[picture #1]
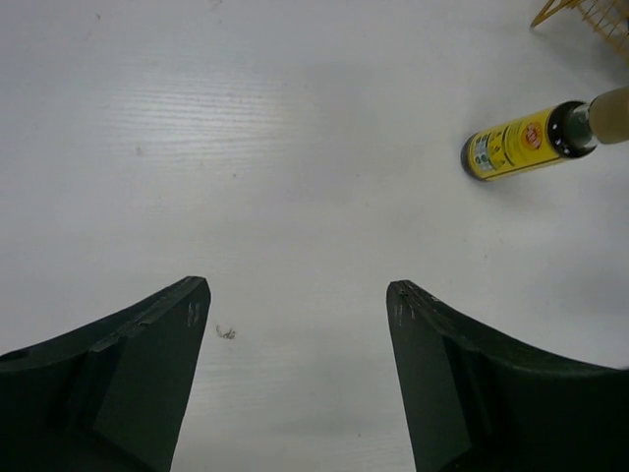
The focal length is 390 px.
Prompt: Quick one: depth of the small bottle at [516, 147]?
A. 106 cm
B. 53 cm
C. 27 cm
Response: C

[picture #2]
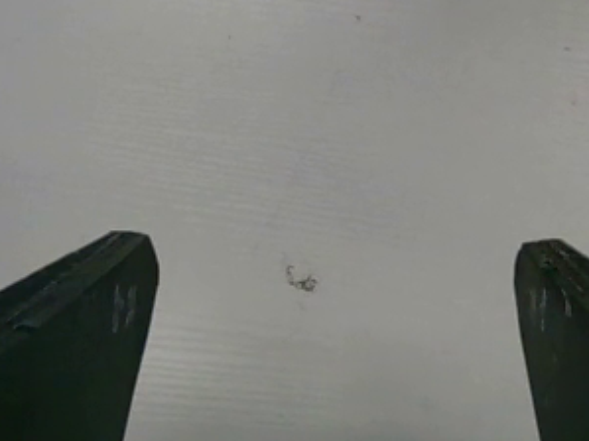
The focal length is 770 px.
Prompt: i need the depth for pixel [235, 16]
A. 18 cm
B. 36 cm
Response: B

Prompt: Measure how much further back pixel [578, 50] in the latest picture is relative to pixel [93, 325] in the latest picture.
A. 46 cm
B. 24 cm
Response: B

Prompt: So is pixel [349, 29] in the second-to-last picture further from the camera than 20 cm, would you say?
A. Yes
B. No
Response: A

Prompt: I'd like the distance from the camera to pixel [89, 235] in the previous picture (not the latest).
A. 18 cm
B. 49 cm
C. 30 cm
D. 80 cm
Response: C

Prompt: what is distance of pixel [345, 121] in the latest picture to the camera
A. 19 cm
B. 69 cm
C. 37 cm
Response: C

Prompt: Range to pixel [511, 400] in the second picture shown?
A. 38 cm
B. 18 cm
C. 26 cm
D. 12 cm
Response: A

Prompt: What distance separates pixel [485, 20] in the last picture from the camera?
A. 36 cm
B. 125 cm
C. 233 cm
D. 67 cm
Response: A

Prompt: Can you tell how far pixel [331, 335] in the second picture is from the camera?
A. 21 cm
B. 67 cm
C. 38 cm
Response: C

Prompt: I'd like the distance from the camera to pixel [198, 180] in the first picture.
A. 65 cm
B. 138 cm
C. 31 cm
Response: C

